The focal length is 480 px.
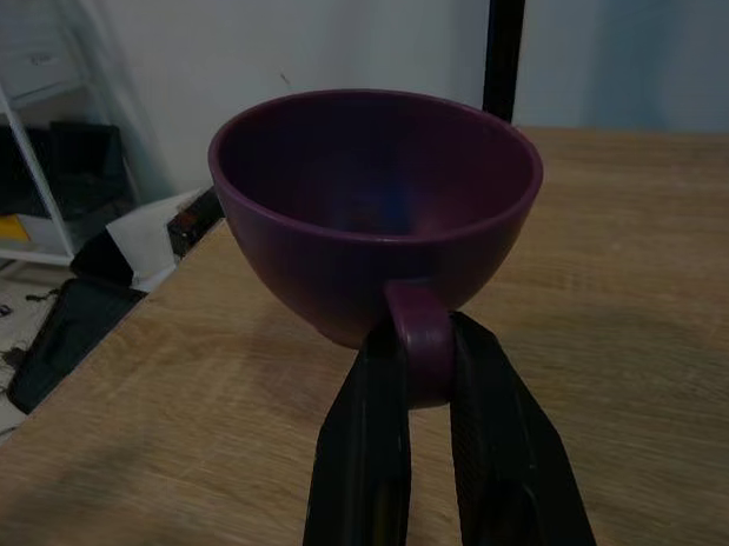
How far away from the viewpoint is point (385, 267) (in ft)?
0.335

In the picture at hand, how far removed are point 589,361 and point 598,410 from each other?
2.7 centimetres

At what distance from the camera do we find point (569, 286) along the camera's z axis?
0.250 m

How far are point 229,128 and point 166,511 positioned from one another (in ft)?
0.426

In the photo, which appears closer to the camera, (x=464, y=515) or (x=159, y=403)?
(x=464, y=515)

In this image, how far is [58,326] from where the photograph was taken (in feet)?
3.782

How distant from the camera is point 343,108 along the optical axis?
0.560ft

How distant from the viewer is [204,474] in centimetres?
17.5

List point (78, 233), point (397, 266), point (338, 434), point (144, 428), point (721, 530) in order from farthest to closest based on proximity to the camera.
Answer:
point (78, 233)
point (144, 428)
point (721, 530)
point (397, 266)
point (338, 434)

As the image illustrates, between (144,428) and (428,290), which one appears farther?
(144,428)

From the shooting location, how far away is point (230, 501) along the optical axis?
166 millimetres

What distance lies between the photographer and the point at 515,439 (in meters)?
0.070

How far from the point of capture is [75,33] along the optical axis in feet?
3.800

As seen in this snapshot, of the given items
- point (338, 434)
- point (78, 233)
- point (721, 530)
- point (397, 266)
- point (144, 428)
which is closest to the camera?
point (338, 434)

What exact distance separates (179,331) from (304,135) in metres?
0.129

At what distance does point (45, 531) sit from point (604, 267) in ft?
0.900

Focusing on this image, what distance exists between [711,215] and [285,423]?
0.289m

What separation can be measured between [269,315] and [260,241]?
0.462 ft

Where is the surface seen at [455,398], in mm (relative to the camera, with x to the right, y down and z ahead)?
(17, 24, 90)

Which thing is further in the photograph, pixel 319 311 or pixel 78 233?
pixel 78 233

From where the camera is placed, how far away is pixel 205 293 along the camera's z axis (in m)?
0.268

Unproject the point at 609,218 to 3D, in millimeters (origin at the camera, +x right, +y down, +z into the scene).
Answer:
(156, -35, 302)

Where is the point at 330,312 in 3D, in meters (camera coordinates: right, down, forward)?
(-0.008, 0.010, 0.118)
